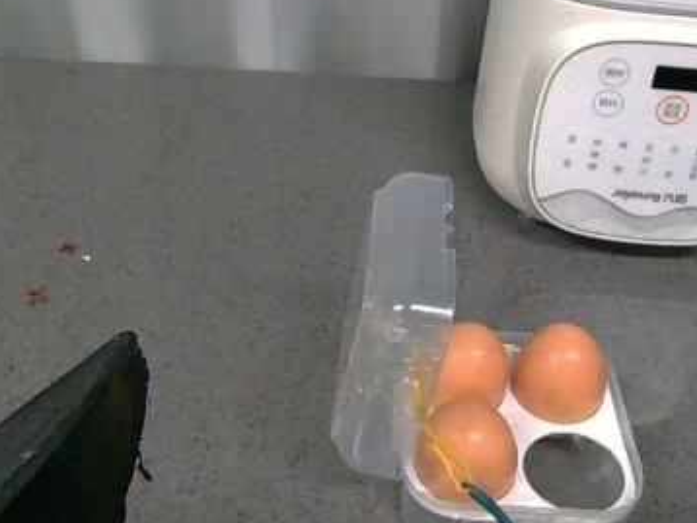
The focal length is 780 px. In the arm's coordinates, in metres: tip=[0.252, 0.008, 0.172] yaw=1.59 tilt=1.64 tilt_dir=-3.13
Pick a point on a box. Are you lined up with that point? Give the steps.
Box: pixel (536, 522)
Spot straight below the gripper: below the picture
Offset right in the picture ≈ 0.050 m
Offset up in the picture ≈ 0.124 m
Picture right, in the arm's axes = (cos(yaw), sin(yaw)) = (cos(1.59), sin(1.59)) = (-0.019, 1.000)
Picture up, in the arm's axes = (-sin(yaw), cos(yaw)) = (-1.000, -0.019)
Move = offset right * picture right + offset up * picture up = 0.050 * (-0.019, 1.000) + 0.124 * (-1.000, -0.019) = (-0.125, 0.048) m
Target = tip + move = (0.252, 0.008) + (-0.125, 0.048) = (0.127, 0.056) m
Distance to move = sqrt((-0.125)^2 + 0.048^2) = 0.134 m
Lined up (within 0.02 m)? 0.134 >= 0.02, so no
